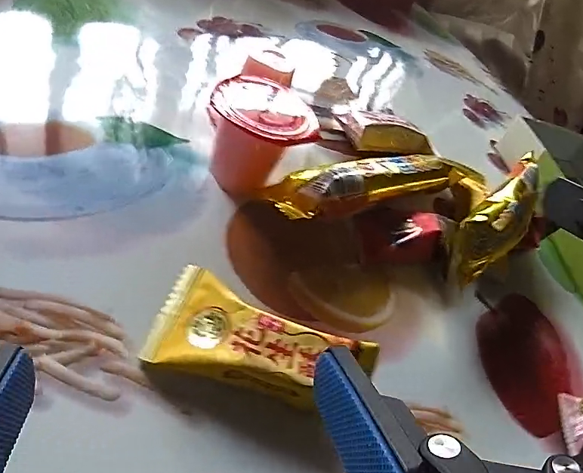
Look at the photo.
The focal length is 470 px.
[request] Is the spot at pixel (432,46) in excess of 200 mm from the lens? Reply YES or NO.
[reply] YES
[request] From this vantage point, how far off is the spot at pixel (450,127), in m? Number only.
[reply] 0.34
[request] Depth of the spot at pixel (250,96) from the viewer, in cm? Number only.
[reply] 19
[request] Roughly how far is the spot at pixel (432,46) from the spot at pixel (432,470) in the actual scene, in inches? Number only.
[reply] 19
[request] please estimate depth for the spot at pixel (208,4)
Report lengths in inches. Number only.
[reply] 13
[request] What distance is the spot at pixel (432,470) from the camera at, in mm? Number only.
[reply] 74
